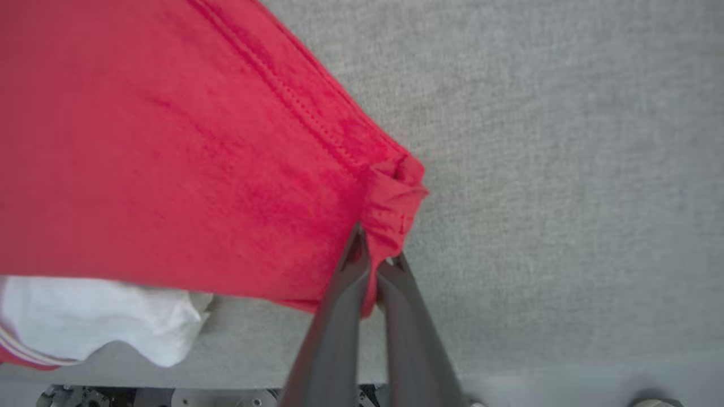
camera-to-pixel 272,381 distance - 14.3 cm.
camera range to pixel 586,37 - 9.5 cm.
camera-to-pixel 589,299 distance - 11.9 cm.
pixel 315,20 z-depth - 10.2 cm.
pixel 146,94 distance from lens - 11.1 cm.
pixel 277,251 camera range - 12.1 cm.
true distance pixel 589,299 to pixel 146,94 - 20.7 cm.
